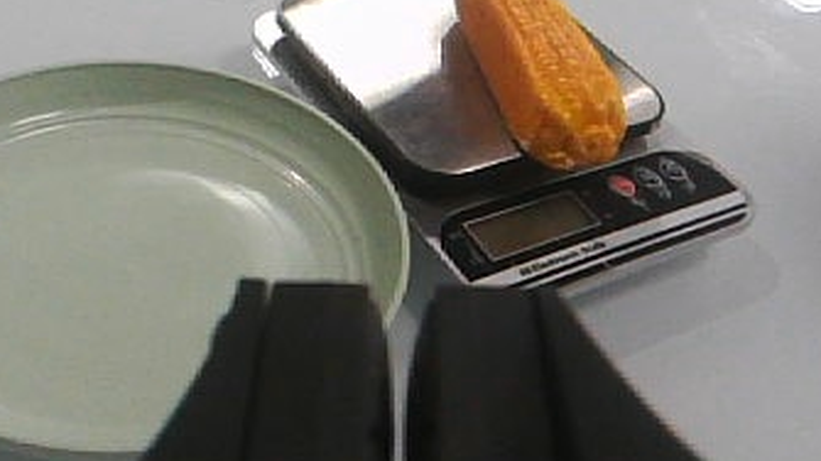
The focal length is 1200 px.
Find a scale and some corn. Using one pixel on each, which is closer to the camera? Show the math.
Scale: at (371, 45), depth ≈ 53.0 cm
Corn: at (552, 82), depth ≈ 46.3 cm
Comparison: 46.3 < 53.0
Closer: corn
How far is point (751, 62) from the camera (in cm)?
64.2
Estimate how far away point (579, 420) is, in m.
0.09
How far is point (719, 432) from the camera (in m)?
0.43
